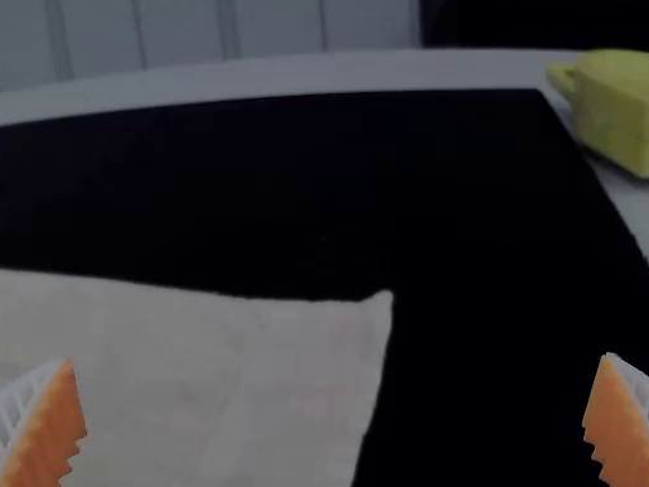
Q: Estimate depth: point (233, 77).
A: 1.02 meters.
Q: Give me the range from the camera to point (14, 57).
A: 3.68 meters.
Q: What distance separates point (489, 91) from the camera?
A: 0.86 meters.
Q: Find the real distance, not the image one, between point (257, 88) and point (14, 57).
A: 3.37 meters.
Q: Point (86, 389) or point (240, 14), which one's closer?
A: Point (86, 389).
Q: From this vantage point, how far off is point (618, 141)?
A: 0.63 meters.
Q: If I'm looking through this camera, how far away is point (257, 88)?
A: 0.96 meters.
